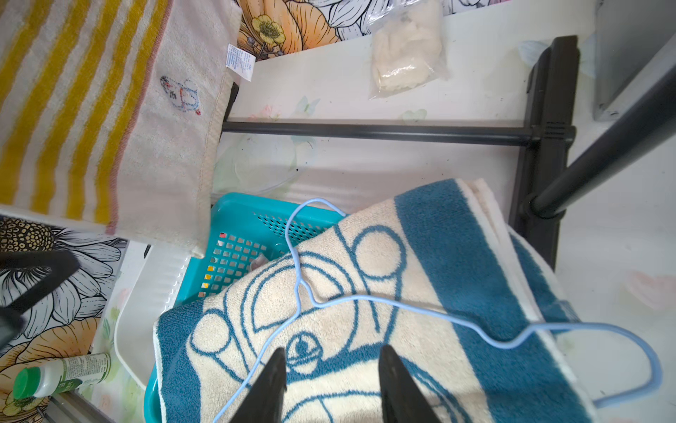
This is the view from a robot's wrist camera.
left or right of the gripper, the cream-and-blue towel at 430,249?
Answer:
Right.
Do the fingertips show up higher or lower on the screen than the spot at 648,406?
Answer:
Higher.
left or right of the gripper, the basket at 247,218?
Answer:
Left.
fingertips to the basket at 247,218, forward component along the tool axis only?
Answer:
227 mm.
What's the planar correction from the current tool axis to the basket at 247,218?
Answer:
Left 117 mm, down 53 mm.
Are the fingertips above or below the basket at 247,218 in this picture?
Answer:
Below.
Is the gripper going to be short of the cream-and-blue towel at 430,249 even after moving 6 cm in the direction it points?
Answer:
Yes.
